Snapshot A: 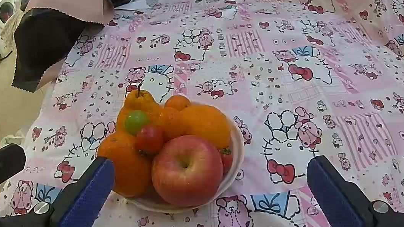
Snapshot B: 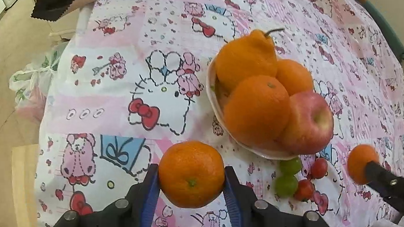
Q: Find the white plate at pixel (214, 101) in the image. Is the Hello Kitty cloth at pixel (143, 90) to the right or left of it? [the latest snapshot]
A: Left
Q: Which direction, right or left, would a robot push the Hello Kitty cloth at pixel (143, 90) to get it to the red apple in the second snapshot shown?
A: Right
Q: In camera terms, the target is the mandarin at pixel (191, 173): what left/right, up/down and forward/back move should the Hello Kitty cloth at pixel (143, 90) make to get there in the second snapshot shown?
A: 64 mm to the right, 74 mm down, 134 mm back
